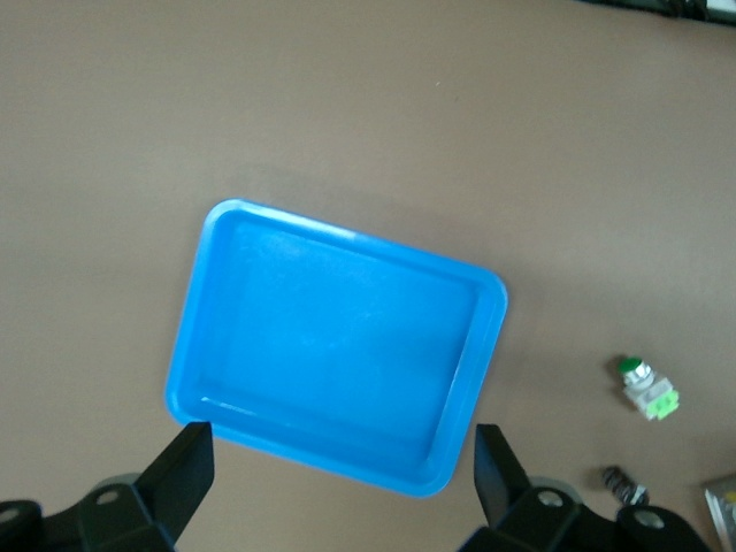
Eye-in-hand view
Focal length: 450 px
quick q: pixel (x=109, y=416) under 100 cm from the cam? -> Yes.
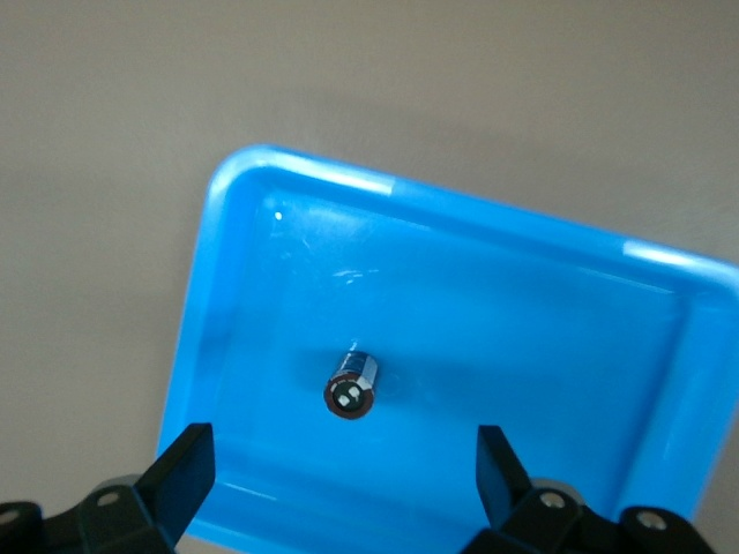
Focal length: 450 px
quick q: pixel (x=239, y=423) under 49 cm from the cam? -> Yes.
